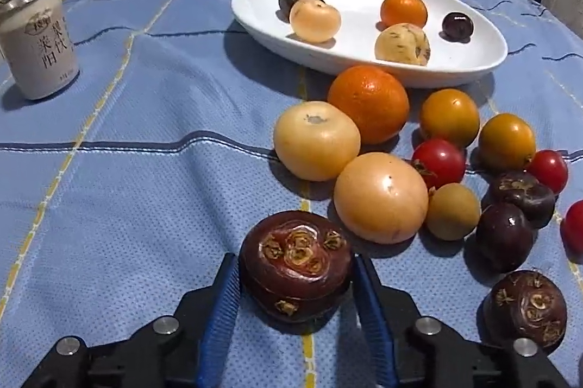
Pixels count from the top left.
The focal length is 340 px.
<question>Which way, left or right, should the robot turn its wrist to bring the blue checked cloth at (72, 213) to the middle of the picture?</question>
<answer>Left.</answer>
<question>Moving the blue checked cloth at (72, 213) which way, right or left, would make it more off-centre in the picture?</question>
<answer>Left.</answer>
